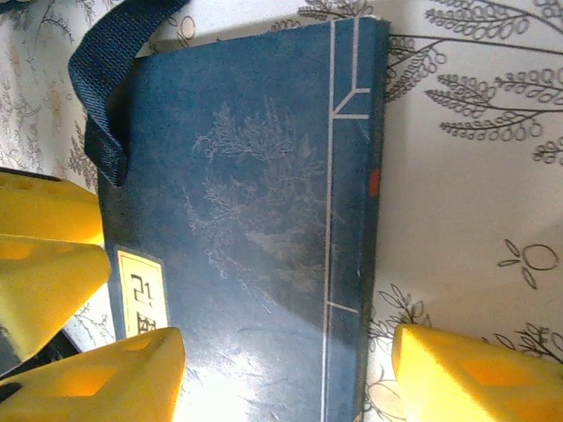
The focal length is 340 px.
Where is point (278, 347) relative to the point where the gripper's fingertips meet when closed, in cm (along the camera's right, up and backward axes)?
(-0.3, -0.8, -1.7)

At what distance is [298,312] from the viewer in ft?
0.33

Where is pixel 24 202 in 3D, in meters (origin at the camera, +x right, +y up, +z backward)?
(-0.115, 0.004, -0.150)

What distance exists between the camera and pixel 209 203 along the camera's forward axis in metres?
0.11

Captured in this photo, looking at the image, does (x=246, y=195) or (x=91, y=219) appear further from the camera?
(x=91, y=219)

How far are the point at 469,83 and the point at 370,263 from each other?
0.155 feet

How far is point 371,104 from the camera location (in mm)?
75

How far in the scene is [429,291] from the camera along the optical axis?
85 mm

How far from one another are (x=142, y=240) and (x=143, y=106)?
55 mm

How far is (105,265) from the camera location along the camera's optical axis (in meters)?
0.13

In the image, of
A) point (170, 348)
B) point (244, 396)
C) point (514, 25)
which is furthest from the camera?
point (244, 396)

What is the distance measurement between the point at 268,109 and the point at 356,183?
0.101 ft

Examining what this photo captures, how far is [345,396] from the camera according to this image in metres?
0.10

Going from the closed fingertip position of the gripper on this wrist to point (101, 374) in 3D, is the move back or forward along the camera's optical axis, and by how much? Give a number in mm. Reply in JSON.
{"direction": "back", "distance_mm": 23}

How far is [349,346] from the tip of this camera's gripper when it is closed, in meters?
0.02

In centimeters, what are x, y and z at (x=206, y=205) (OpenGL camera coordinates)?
(-2.6, 0.2, -11.5)

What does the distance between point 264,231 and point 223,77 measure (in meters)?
0.05

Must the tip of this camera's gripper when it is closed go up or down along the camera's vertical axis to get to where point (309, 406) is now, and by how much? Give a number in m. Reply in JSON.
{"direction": "down", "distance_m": 0.027}

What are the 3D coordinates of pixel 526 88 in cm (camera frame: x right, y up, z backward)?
(4.6, 2.3, -6.4)

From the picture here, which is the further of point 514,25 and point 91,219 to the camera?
point 91,219

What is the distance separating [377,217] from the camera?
0.09m

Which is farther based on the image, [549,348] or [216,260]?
[216,260]

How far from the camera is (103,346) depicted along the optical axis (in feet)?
0.26

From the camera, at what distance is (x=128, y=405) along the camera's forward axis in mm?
63

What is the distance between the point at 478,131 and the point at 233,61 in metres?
0.06

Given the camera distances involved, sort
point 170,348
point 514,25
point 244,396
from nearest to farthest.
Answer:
1. point 514,25
2. point 170,348
3. point 244,396
